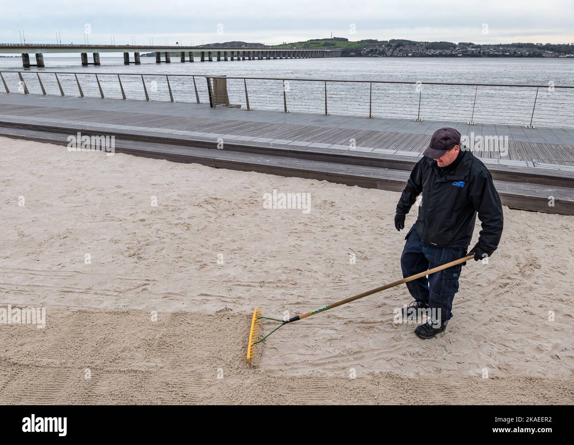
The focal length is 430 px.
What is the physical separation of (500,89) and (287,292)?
51711 millimetres

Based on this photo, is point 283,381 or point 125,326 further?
point 125,326

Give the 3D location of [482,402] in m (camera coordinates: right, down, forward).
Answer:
(1.49, 1.38, 3.29)

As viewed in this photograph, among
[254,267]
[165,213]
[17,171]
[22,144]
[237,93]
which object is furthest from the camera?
[237,93]

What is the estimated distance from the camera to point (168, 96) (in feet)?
123

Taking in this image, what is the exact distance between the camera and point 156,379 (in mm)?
3562

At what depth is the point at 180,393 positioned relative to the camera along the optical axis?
3412mm

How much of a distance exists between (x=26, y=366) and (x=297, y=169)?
19.4 ft

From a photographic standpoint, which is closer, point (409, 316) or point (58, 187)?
point (409, 316)

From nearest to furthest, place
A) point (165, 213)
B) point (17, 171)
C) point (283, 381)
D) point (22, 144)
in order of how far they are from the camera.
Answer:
1. point (283, 381)
2. point (165, 213)
3. point (17, 171)
4. point (22, 144)

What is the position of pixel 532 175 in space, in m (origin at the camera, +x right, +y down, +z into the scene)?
(4.19, -0.81, 7.38)

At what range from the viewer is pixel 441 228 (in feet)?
11.7

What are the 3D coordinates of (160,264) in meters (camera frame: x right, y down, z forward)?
(-1.59, 0.53, 5.43)

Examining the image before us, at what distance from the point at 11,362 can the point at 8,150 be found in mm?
8512

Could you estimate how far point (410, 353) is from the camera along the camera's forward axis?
386 cm

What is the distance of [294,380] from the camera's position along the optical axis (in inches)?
140

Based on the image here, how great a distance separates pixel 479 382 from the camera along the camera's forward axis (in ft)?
11.5

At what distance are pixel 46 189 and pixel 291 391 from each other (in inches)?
258

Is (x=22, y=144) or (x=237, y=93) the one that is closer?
(x=22, y=144)

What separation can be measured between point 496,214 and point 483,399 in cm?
143

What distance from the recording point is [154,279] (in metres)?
5.11

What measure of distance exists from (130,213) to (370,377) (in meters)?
4.82
